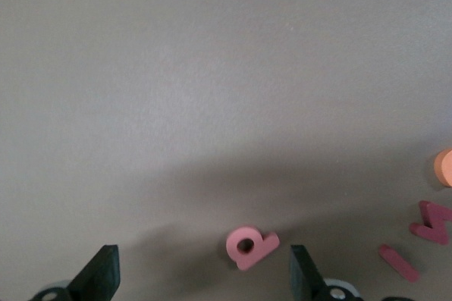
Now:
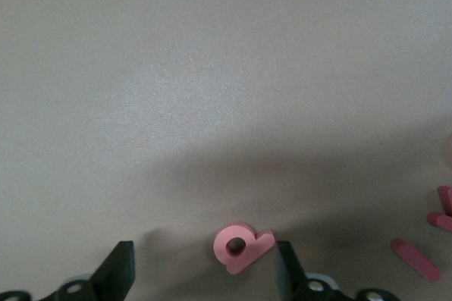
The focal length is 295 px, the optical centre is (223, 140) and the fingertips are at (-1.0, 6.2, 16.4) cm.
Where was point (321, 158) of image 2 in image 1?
[322, 173]
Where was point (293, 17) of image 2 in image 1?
[303, 51]
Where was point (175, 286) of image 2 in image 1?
[185, 278]
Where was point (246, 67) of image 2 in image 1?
[260, 91]
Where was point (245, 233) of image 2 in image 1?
[254, 234]
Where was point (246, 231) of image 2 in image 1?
[255, 233]
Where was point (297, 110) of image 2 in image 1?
[303, 130]
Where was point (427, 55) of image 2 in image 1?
[414, 89]
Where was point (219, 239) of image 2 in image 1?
[231, 239]
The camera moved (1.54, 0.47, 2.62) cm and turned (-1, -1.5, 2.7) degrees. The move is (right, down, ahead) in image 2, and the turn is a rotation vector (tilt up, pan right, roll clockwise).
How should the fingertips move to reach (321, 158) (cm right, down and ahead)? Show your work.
Match in image 1: (322, 173)
Lens distortion: small, but the point shifts too little to triangulate reliably
Depth by eye ≈ 17.0 cm
Right of the camera = (x - centre x) * depth / focal length = (321 - 223) * 17.0 / 295 = 5.6 cm
Down from the camera = (y - centre y) * depth / focal length = (158 - 140) * 17.0 / 295 = 1.0 cm
From the fingertips = (right, down, depth) - fingertips = (5.6, 1.0, 17.0) - (-1.0, 6.2, 16.4) = (6.6, -5.2, 0.6) cm
If I closed now, would that point be between the fingertips? no
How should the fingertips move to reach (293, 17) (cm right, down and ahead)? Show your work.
Match in image 1: (303, 51)
Lens distortion: small
Corrected for the turn = (303, 51) rotated by (1, 1.5, -2.7) degrees = (307, 41)
Shift in y = 41 - 17 = 24 px
Pixels from centre = 41 - 140 = -99 px
Depth = (focal length * move down - pixels from centre * move ahead) / shift = (295 * 0.47 - (-99) * 2.62) / 24 = (138.65 - (-259.38)) / 24 = 398.03 / 24 = 16.6 cm
Right of the camera = (x - centre x) * depth / focal length = (293 - 223) * 16.6 / 295 = 3.9 cm
Down from the camera = (y - centre y) * depth / focal length = (17 - 140) * 16.6 / 295 = -6.9 cm
From the fingertips = (right, down, depth) - fingertips = (3.9, -6.9, 16.6) - (-1.0, 6.2, 16.4) = (4.9, -13.1, 0.2) cm
If I closed now, would that point be between the fingertips? no
